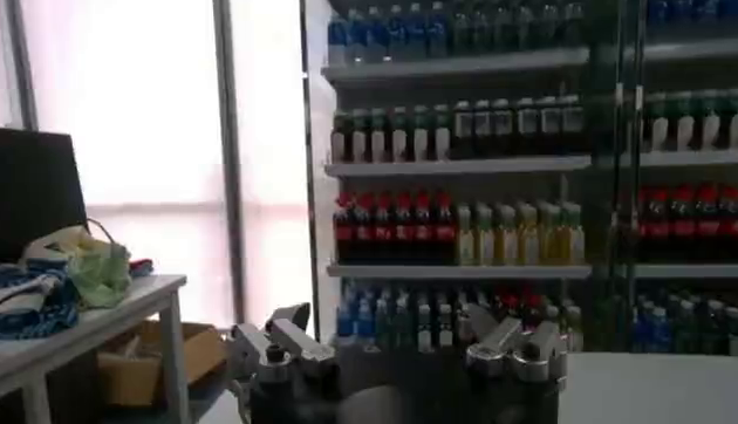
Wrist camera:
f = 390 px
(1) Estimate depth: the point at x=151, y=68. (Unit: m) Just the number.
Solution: 2.06
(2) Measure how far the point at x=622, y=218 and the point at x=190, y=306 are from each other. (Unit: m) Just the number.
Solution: 2.15
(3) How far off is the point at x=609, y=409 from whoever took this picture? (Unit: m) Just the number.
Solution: 0.44
